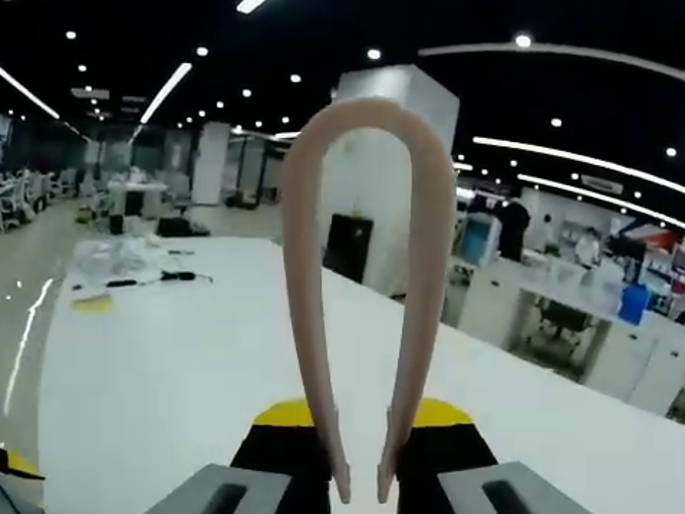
Of the point at 395,503 and the point at 187,307, the more distant from the viewpoint is the point at 187,307.
The point at 117,171 sits 4.8 m from the camera.
Taking depth into account, the point at 534,210 and the point at 418,102 are 4.0 m apart.
Relative to the camera, the point at 534,210 is deeper than the point at 536,284 by 3.3 m.
Checking the point at 418,102 against the point at 256,382, the farther from the camera turns out to be the point at 418,102.
A string stretched from the point at 256,382 to the point at 395,503 would measure 0.4 m.
distance from the point at 117,171 to the point at 536,284 is roughly 7.0 m
